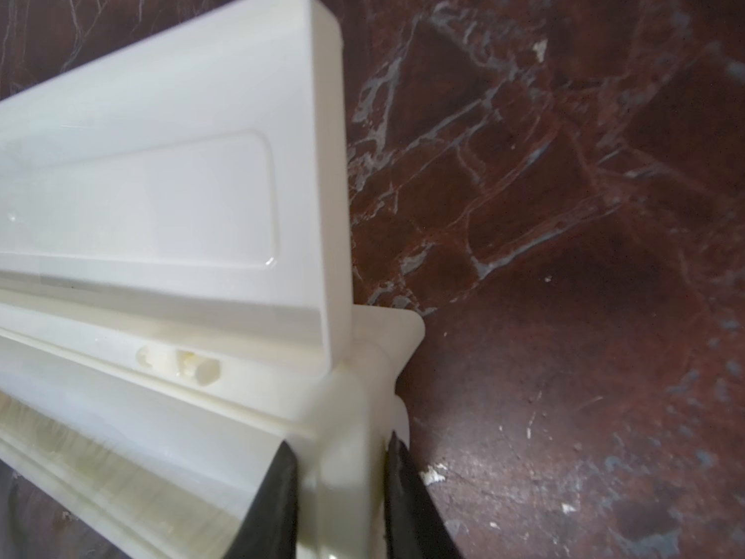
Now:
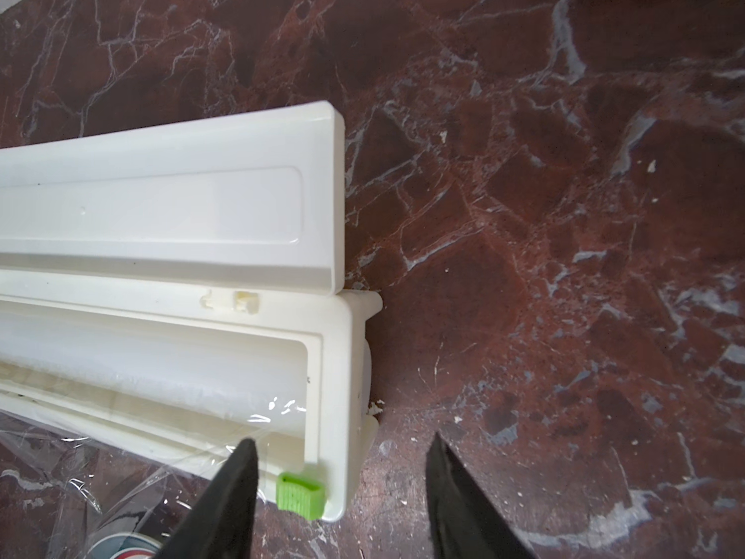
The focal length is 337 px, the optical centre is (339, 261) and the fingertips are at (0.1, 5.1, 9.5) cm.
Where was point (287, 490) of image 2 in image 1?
out of view
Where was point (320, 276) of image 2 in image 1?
[306, 323]
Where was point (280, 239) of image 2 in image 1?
[248, 261]
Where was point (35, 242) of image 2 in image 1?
out of view
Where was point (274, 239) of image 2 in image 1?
[239, 260]
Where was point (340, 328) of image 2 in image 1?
[347, 419]
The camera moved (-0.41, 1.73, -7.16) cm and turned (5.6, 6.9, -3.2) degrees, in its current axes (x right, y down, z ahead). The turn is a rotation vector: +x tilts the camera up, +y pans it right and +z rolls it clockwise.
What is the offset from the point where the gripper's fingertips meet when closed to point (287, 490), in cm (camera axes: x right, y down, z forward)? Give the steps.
Match in image 1: out of view, so can't triangulate
Depth ~ 14.3 cm
Right of the camera ~ -2.2 cm
Down from the camera ~ 9.1 cm
Offset = (right, down, depth) - fingertips = (-2.2, 9.1, 14.3) - (0.1, 5.1, 9.5) = (-2.3, 4.0, 4.8) cm
If I closed now, would that point be between the fingertips? no
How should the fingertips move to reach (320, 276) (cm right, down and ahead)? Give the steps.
Match in image 1: (306, 323)
Lens distortion: small
Without the rotation = (306, 323) rotated by (-5.6, -6.9, 3.2) degrees = (259, 356)
Disparity in y = 356 - 276 = 80 px
Pixels from centre = 356 - 261 = 95 px
Depth = (focal length * move down - pixels from centre * move ahead) / disparity = (337 * 1.73 - 95 * (-7.16)) / 80 = (583.01 - (-680.2)) / 80 = 1263.21 / 80 = 15.8 cm
Right of the camera = (x - centre x) * depth / focal length = (320 - 339) * 15.8 / 337 = -0.9 cm
Down from the camera = (y - centre y) * depth / focal length = (276 - 261) * 15.8 / 337 = 0.7 cm
Offset = (right, down, depth) - fingertips = (-0.9, 0.7, 15.8) - (0.1, 5.1, 9.5) = (-1.0, -4.4, 6.3) cm
If I closed now, would that point be between the fingertips? no
